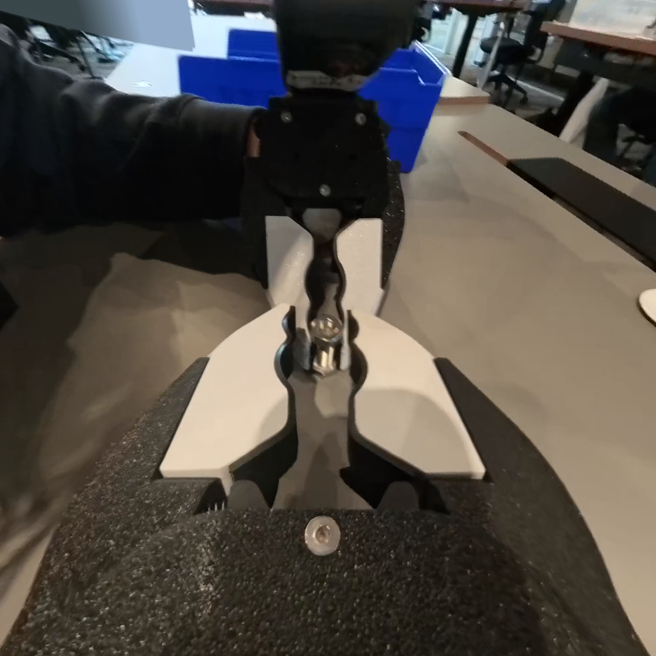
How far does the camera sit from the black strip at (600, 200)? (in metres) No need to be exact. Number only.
0.38
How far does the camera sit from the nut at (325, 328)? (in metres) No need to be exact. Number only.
0.17
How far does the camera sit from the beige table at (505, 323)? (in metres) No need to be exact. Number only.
0.23
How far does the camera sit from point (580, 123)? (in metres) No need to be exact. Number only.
1.87
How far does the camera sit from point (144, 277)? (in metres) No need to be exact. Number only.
0.24
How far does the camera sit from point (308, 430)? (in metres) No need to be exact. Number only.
0.17
